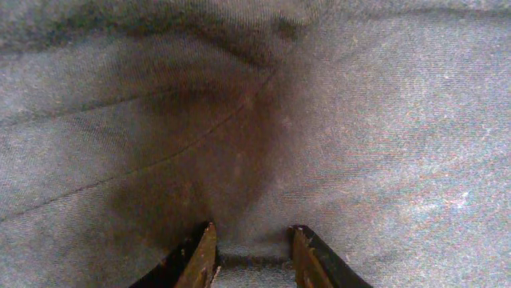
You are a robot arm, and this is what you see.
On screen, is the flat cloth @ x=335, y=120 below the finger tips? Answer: No.
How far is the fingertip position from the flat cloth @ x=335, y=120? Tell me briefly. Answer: 5.1 centimeters from the fingertips.
